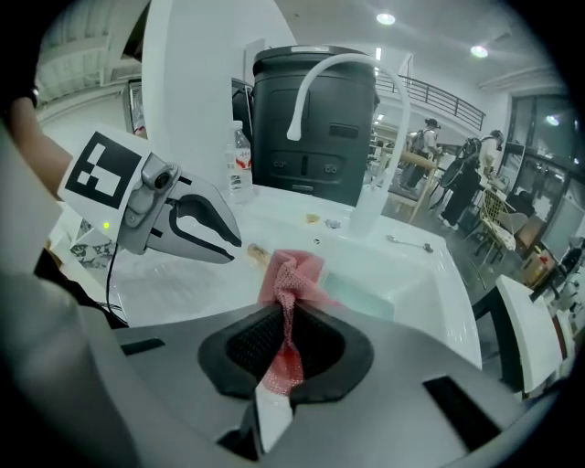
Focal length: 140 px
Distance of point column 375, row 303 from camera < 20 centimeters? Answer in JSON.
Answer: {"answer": false}
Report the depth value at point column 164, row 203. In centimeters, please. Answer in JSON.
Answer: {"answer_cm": 12.1}
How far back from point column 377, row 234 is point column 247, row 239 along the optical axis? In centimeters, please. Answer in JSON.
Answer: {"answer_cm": 8.9}
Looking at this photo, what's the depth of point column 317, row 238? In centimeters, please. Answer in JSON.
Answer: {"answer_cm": 34.5}
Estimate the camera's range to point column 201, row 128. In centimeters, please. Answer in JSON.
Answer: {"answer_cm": 34.2}
